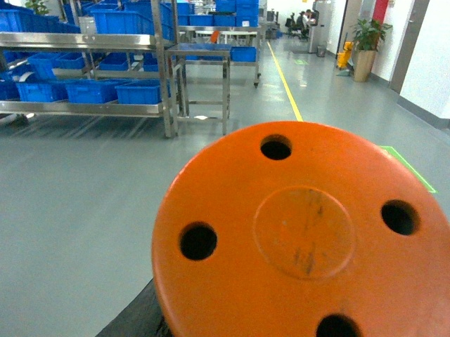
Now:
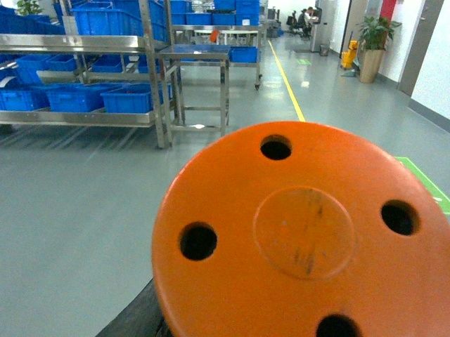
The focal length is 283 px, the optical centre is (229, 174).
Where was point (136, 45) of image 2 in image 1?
[148, 43]
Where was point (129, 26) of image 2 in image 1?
[142, 26]
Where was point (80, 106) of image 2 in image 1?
[96, 98]
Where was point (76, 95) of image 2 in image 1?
[92, 88]
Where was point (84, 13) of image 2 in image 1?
[102, 14]
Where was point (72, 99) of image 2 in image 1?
[88, 91]
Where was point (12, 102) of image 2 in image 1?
[33, 94]
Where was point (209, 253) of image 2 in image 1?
on the gripper
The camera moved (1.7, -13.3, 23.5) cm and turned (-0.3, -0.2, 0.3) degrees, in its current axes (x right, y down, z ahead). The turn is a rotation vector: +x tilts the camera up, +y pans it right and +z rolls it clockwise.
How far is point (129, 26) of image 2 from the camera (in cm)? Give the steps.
Same point in image 1: (142, 26)
Lens distortion: small
Without the rotation = (142, 26) rotated by (0.3, 0.2, -0.3) degrees = (142, 25)
Disparity in x = 142 - 129 = 13 px
Pixels from centre = 142 - 229 = -87 px
Depth = (focal length × move right - pixels from centre × move ahead) / disparity = (283 × 1.7 - (-87) × 23.5) / 13 = (481.1 - (-2044.5)) / 13 = 2525.6 / 13 = 194.3 cm
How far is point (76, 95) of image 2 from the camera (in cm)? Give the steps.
Same point in image 1: (92, 88)
Lens distortion: small
Without the rotation = (92, 88) rotated by (0.3, 0.2, -0.3) degrees = (93, 87)
Disparity in x = 93 - 76 = 17 px
Pixels from centre = 93 - 229 = -136 px
Depth = (focal length × move right - pixels from centre × move ahead) / disparity = (283 × 1.7 - (-136) × 23.5) / 17 = (481.1 - (-3196)) / 17 = 3677.1 / 17 = 216.3 cm
